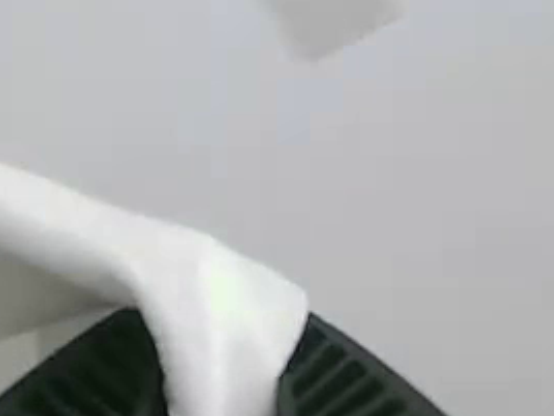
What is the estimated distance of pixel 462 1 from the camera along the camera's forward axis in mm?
290

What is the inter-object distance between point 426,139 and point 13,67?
0.440ft

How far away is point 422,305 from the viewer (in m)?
0.316

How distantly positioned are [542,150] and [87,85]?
14.9 cm

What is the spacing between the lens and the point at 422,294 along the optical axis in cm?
31.5

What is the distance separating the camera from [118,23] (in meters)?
0.291

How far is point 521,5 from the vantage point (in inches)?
11.44

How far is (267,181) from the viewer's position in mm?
304

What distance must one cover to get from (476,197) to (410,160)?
0.084 ft

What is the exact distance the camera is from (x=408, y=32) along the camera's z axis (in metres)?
0.292

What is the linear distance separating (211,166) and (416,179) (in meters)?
0.067

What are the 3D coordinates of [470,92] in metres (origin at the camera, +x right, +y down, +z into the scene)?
(0.062, -0.037, 0.297)

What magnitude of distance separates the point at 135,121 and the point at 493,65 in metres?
0.116

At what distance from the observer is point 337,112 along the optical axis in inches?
11.74

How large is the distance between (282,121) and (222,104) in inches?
0.79

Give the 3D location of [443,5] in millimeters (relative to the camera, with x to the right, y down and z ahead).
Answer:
(53, -64, 290)

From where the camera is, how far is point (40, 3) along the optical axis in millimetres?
291

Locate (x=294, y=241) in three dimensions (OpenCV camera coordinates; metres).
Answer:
(0.006, 0.011, 0.309)
